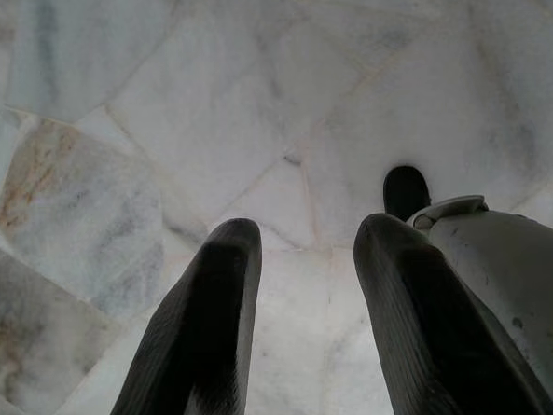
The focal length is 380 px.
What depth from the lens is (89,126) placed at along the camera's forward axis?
0.709 m

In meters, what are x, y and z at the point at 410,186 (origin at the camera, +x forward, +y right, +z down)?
(0.595, 0.212, -0.033)

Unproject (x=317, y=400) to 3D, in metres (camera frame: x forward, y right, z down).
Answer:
(0.682, 0.074, 0.349)

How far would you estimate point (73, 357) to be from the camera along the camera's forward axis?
770 mm

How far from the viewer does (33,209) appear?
0.756 metres

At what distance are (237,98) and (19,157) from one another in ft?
1.515

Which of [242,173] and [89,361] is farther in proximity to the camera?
[89,361]

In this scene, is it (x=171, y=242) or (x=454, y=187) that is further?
(x=171, y=242)

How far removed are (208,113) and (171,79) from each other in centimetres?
9.0

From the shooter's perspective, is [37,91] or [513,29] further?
[37,91]

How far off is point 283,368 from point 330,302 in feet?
0.508

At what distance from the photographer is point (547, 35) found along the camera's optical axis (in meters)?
0.549

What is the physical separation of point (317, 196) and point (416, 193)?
15.8 centimetres

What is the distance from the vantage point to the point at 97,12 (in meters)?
0.681

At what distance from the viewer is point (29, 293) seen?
77.5cm

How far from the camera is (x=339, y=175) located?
24.65 inches

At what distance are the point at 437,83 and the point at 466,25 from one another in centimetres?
9.5

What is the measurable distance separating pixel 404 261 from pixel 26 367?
0.962 m

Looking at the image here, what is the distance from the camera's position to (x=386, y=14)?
585 mm

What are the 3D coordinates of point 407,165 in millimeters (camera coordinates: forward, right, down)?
(602, 209, -67)

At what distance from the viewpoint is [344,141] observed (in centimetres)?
61.8
